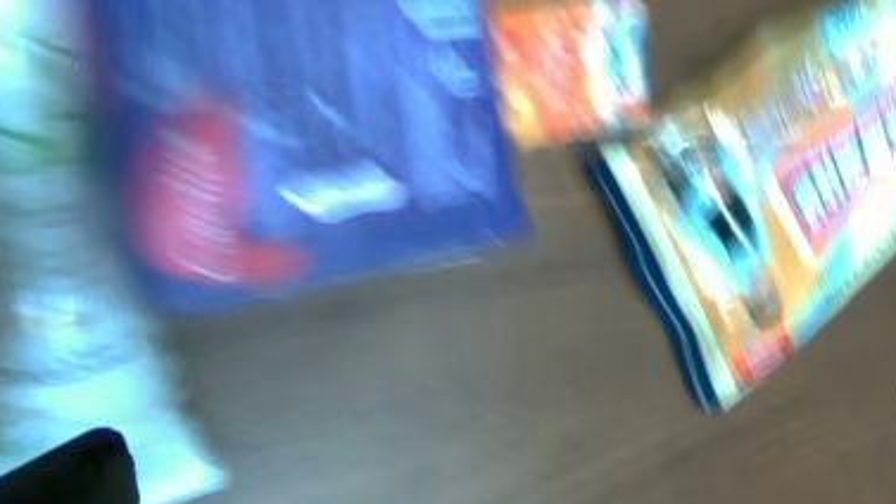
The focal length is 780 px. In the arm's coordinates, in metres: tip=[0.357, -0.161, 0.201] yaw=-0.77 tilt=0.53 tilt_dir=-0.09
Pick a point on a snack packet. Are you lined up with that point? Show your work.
Snack packet: pixel (794, 165)
Spot straight below the gripper: (317, 248)
Gap right in the picture ≈ 0.209 m
Gap up in the picture ≈ 0.019 m
Picture right, in the arm's axes = (cos(yaw), sin(yaw)) = (cos(-0.77), sin(-0.77)) = (0.718, -0.696)
Picture up, in the arm's axes = (-sin(yaw), cos(yaw)) = (0.696, 0.718)
Move = gap right × picture right + gap up × picture up = 0.209 × (0.718, -0.696) + 0.019 × (0.696, 0.718) = (0.163, -0.132) m
Target = tip + move = (0.357, -0.161) + (0.163, -0.132) = (0.520, -0.293) m
Distance to move = √(0.163² + (-0.132)²) = 0.210 m
Lined up (within 0.02 m)? 0.210 ≥ 0.02, so no
